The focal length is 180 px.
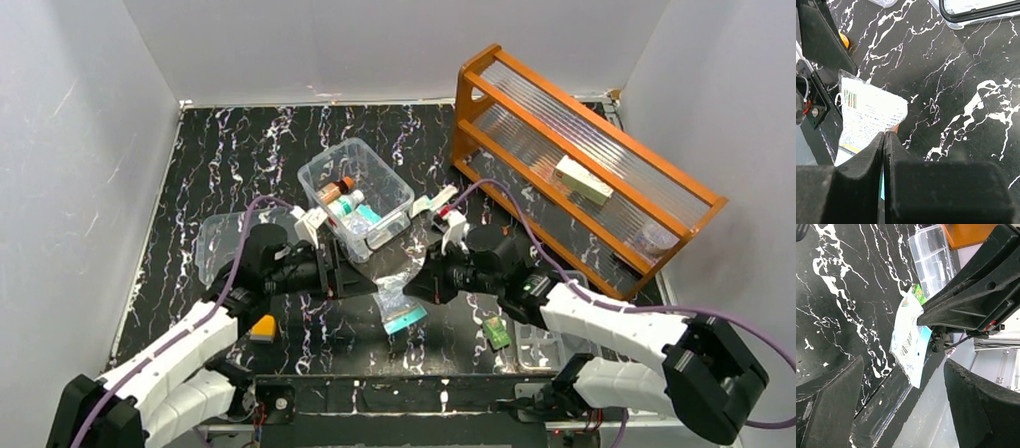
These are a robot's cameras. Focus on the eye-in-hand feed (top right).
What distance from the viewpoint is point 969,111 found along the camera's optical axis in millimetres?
228

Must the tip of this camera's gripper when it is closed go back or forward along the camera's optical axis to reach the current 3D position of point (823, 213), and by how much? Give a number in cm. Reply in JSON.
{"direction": "back", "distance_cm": 11.6}

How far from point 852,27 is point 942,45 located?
210mm

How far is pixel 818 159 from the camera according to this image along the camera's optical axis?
1.251 feet

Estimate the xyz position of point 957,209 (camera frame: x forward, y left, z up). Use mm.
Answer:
(29, -8, -15)

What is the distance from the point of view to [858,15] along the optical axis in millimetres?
359

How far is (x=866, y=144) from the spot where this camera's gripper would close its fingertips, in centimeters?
2.8

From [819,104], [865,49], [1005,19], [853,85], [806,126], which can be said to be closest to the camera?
[853,85]

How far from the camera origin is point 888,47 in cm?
30.8

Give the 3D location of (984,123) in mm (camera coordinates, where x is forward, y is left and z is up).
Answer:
(218, -88, -14)

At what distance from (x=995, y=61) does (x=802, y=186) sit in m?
0.23

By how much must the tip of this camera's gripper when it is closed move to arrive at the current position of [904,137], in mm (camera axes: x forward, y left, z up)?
(124, -14, -20)

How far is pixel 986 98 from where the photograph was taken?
0.22 meters

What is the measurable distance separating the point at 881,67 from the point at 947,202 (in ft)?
0.99

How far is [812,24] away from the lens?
0.18m

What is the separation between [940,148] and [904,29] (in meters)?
0.19

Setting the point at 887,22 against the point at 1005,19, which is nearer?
the point at 1005,19

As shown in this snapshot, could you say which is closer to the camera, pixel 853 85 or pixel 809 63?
pixel 853 85

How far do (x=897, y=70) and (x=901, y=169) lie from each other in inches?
10.51

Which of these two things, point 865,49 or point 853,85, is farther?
point 865,49

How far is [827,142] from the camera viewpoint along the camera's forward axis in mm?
371

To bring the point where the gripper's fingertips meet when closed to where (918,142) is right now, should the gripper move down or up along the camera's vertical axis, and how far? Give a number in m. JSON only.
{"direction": "down", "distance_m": 0.025}

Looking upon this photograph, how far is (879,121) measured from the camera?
6.24 inches

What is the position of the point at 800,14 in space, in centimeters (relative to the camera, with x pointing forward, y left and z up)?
(17.7, 10.8, 9.8)

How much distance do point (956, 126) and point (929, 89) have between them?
2.51 inches

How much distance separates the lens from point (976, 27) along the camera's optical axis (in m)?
0.23

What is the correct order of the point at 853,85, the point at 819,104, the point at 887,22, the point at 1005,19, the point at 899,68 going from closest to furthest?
1. the point at 853,85
2. the point at 1005,19
3. the point at 899,68
4. the point at 887,22
5. the point at 819,104
